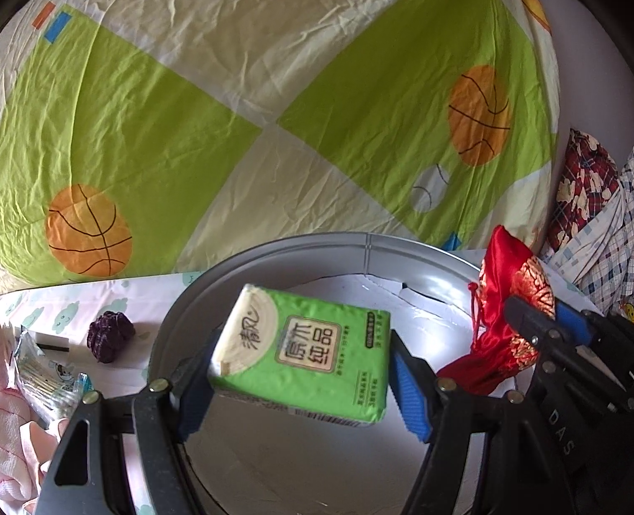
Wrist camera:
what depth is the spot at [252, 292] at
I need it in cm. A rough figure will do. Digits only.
11
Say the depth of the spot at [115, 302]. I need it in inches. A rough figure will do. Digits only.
10
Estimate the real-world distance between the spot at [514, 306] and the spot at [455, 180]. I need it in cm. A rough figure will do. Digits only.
26
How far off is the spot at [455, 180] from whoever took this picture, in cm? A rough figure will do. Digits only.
32
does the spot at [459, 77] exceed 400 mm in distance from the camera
no
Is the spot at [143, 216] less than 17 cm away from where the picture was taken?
no
